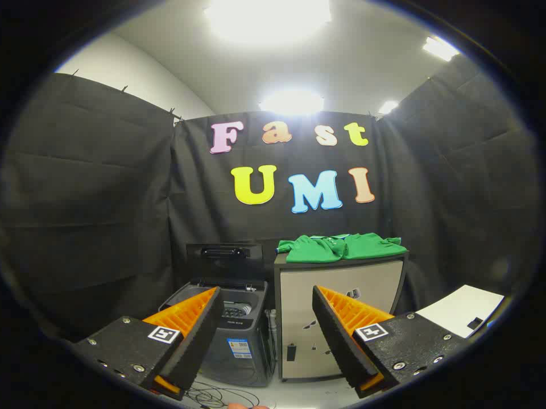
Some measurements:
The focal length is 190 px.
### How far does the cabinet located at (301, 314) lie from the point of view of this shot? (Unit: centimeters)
I'd estimate 42.6 centimeters.

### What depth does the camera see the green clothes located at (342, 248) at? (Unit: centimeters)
About 44.4 centimeters.

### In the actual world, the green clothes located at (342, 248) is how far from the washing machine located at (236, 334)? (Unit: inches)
It's about 16.5 inches.

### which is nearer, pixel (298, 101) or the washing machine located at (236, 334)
The washing machine located at (236, 334) is in front.

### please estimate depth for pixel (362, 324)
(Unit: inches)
Its depth is about 3.0 inches.

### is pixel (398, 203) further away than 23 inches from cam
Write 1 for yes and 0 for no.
1

